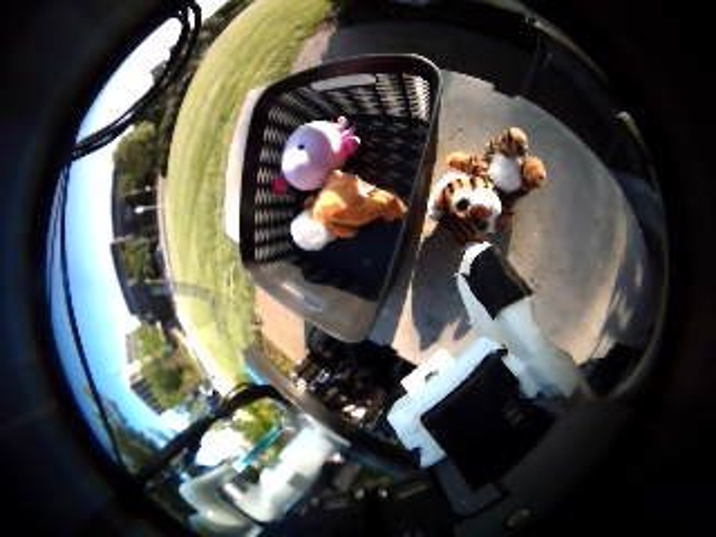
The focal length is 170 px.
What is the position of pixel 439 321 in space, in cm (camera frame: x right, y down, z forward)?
(16.2, 11.1, 30.1)

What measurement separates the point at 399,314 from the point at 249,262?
13.11 inches

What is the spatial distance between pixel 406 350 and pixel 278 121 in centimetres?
55.1

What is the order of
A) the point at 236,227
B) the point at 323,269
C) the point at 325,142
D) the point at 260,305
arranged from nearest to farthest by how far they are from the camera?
the point at 325,142 < the point at 323,269 < the point at 236,227 < the point at 260,305

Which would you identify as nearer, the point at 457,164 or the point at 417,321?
the point at 457,164

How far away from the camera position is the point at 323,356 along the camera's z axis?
414 mm

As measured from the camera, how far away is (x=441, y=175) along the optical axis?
23.3 centimetres

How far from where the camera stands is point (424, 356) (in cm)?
34.2

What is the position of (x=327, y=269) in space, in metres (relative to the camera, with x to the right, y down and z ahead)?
(-0.065, 0.012, 0.380)

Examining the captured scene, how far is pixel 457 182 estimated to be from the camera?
0.18m

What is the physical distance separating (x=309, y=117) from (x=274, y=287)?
0.35 m

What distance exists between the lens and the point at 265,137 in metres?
0.24

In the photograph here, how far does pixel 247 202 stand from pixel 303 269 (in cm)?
18.2

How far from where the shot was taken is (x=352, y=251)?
1.116 ft

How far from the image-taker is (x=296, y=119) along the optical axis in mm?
263

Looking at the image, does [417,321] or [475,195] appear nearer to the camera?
[475,195]

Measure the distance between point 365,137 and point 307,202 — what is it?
0.530 feet

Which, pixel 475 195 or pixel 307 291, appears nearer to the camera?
pixel 475 195

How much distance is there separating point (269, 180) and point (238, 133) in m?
0.41

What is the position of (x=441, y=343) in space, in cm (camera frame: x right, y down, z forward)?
(17.8, 16.6, 31.2)

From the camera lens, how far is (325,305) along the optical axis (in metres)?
0.28

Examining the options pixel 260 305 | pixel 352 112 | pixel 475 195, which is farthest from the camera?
pixel 260 305

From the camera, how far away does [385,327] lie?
0.37 m
